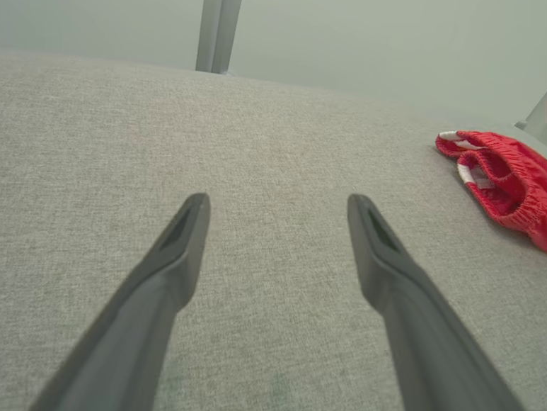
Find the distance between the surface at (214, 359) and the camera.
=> 157 mm
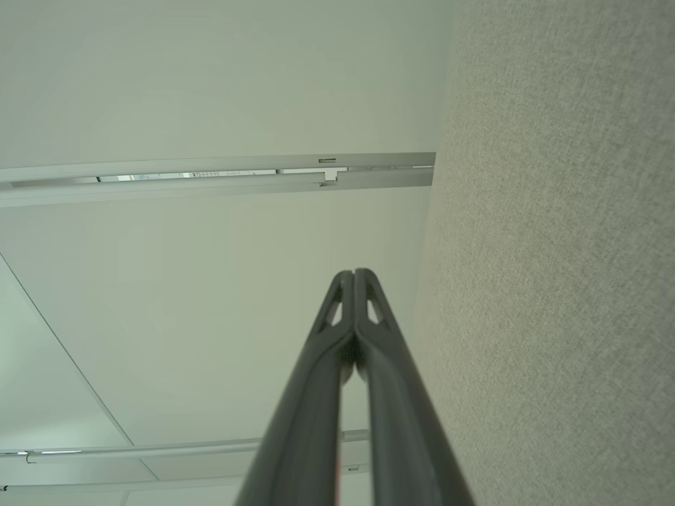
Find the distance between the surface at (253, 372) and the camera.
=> 1058 mm
